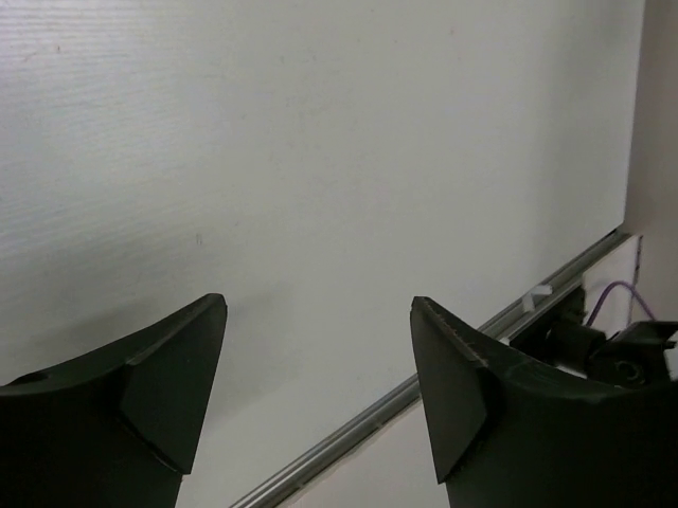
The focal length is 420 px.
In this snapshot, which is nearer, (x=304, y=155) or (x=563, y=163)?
(x=304, y=155)

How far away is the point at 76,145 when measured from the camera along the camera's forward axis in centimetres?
20.1

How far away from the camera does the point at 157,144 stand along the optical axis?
223 millimetres

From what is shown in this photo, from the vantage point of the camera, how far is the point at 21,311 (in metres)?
0.20

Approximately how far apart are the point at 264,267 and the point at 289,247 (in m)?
0.02

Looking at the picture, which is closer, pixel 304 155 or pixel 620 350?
pixel 304 155

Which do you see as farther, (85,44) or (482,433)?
(85,44)

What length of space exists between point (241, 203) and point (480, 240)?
26.7 cm

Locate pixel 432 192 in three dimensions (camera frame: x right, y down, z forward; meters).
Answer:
(0.089, -0.058, 0.364)

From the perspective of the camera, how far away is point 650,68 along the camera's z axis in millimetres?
582

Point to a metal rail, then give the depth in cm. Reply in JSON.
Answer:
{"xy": [394, 404], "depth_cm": 40.4}

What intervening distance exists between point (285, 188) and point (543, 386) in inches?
8.95

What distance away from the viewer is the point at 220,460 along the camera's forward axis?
293 millimetres

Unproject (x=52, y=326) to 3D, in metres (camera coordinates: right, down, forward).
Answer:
(-0.143, 0.035, 0.211)

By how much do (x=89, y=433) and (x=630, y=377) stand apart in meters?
0.54

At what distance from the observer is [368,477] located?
39.4 centimetres

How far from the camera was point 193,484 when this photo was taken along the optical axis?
28.4cm

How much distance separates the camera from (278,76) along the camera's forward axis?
0.26m
